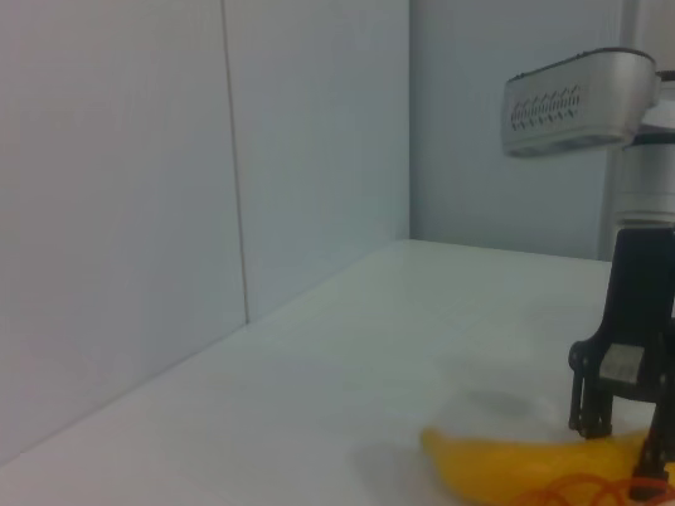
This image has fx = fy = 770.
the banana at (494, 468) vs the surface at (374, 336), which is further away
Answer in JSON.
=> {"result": "surface at (374, 336)"}
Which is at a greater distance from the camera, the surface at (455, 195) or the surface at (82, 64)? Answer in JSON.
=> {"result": "surface at (455, 195)"}
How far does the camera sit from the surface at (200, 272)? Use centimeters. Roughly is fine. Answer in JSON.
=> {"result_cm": 65}
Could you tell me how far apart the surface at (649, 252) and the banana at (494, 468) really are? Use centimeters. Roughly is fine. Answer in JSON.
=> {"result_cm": 15}
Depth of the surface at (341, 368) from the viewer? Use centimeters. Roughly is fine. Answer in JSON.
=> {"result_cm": 63}
